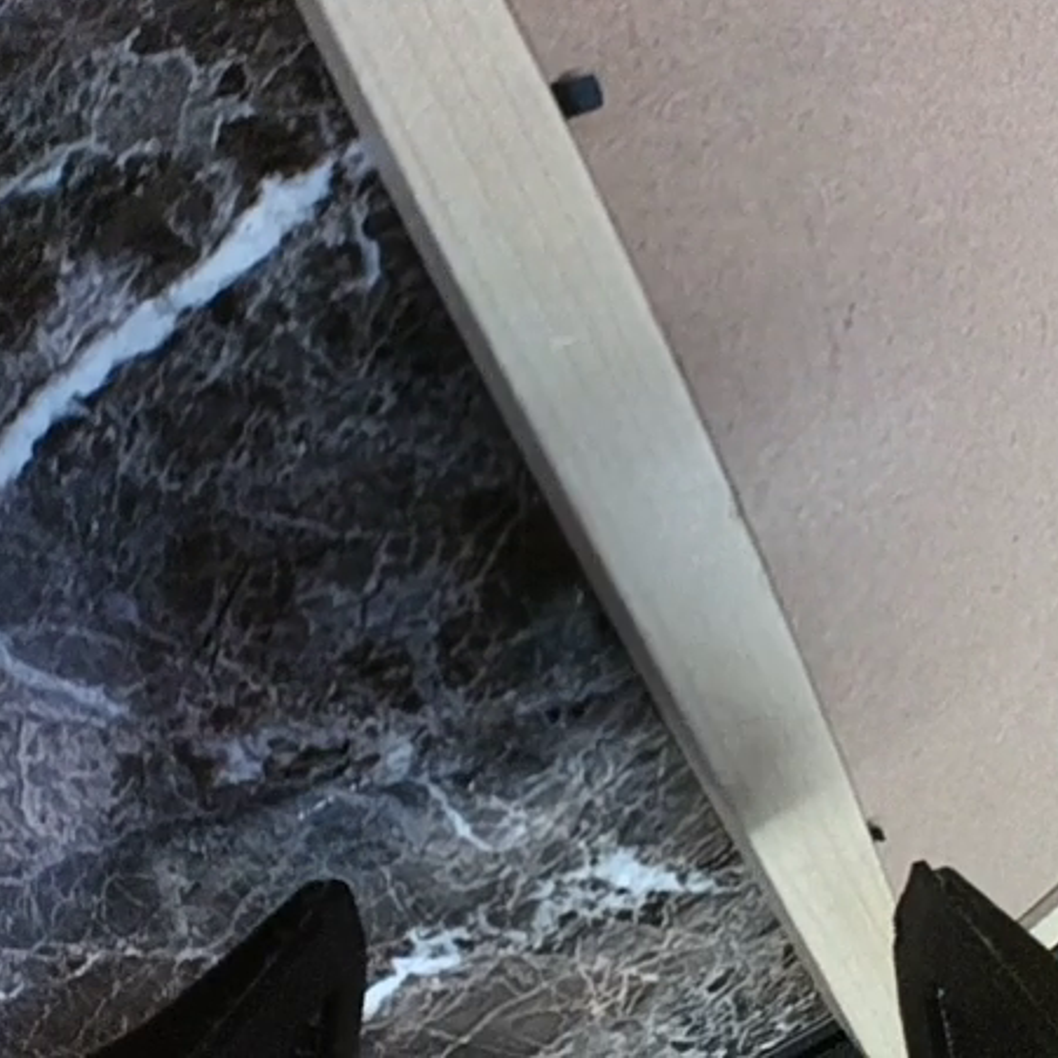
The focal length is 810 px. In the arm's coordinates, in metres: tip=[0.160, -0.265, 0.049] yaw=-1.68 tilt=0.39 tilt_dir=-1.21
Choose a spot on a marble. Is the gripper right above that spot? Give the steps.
Marble: at (245, 625)
Spot straight below the gripper: (549, 772)
Error right in the picture: about -0.044 m
Error up in the picture: about 0.033 m
Picture right, in the arm's axes = (cos(yaw), sin(yaw)) = (cos(-1.68), sin(-1.68)) = (-0.109, -0.994)
Picture up, in the arm's axes = (-sin(yaw), cos(yaw)) = (0.994, -0.109)
Move = error right * picture right + error up * picture up = -0.044 * (-0.109, -0.994) + 0.033 * (0.994, -0.109) = (0.038, 0.040) m
New position = tip + move = (0.160, -0.265) + (0.038, 0.040) = (0.198, -0.225) m
Distance to move = sqrt(0.038^2 + 0.040^2) = 0.055 m
Lined up (within 0.02 m)? 0.055 >= 0.02, so no
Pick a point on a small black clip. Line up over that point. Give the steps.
Small black clip: at (578, 90)
Spot straight below the gripper: (549, 772)
Error right in the picture: about 0.003 m
Error up in the picture: about 0.102 m
Picture right, in the arm's axes = (cos(yaw), sin(yaw)) = (cos(-1.68), sin(-1.68)) = (-0.109, -0.994)
Picture up, in the arm's axes = (-sin(yaw), cos(yaw)) = (0.994, -0.109)
Move = error right * picture right + error up * picture up = 0.003 * (-0.109, -0.994) + 0.102 * (0.994, -0.109) = (0.101, -0.014) m
New position = tip + move = (0.160, -0.265) + (0.101, -0.014) = (0.261, -0.279) m
Distance to move = sqrt(0.101^2 + (-0.014)^2) = 0.102 m
Lined up before moving (within 0.02 m)? 0.102 >= 0.02, so no
